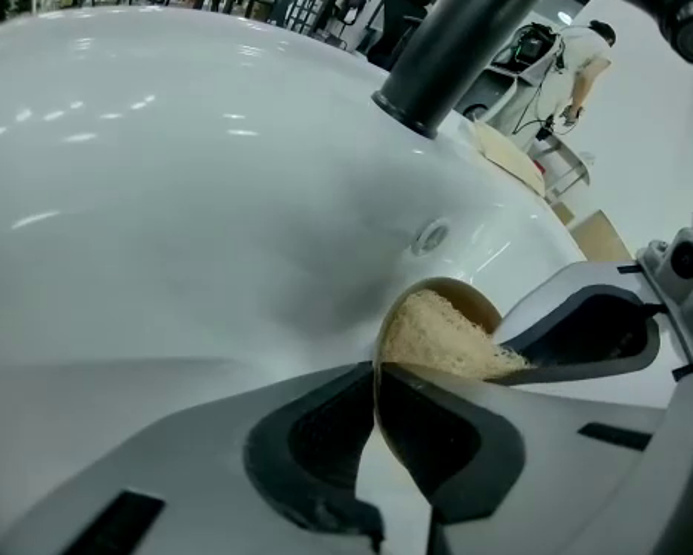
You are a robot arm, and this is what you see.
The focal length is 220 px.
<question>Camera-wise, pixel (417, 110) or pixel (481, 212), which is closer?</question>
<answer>pixel (417, 110)</answer>
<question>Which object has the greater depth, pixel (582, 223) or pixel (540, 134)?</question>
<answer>pixel (582, 223)</answer>
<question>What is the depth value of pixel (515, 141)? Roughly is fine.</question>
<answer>about 949 mm</answer>
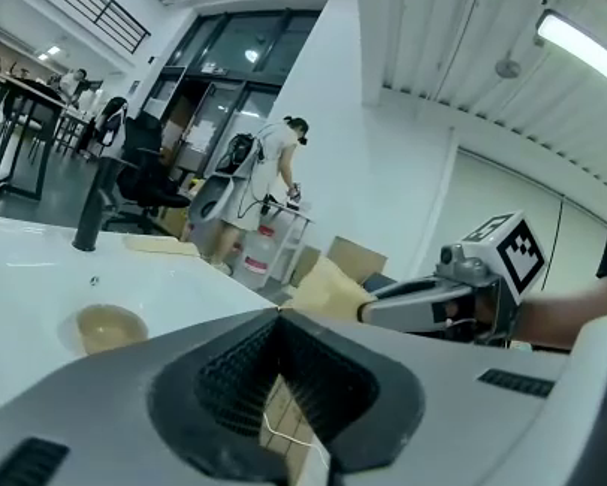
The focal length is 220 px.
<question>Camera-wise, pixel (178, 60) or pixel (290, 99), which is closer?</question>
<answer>pixel (290, 99)</answer>
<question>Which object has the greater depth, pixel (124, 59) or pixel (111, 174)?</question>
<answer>pixel (124, 59)</answer>
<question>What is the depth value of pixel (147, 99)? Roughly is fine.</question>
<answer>about 3800 mm</answer>
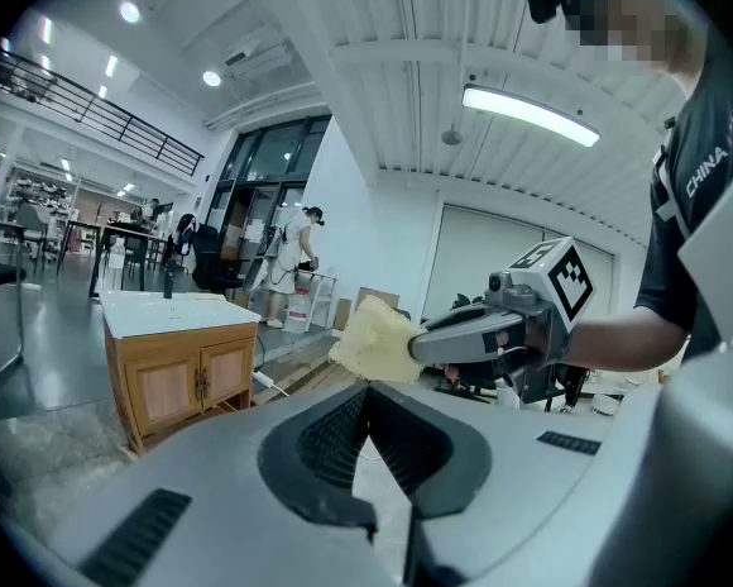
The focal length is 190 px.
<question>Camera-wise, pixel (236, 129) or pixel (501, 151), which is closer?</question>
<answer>pixel (501, 151)</answer>
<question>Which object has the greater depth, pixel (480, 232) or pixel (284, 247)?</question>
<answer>pixel (480, 232)</answer>
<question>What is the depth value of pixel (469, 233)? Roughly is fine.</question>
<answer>about 2606 mm</answer>
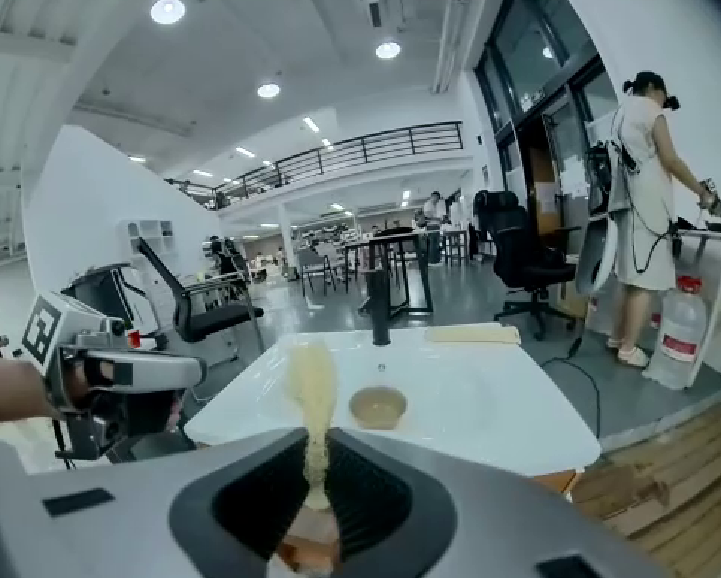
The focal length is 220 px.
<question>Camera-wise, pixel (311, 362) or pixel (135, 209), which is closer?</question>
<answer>pixel (311, 362)</answer>
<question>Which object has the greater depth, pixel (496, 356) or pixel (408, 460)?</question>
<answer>pixel (496, 356)</answer>
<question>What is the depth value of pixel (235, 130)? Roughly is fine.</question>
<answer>about 5089 mm</answer>
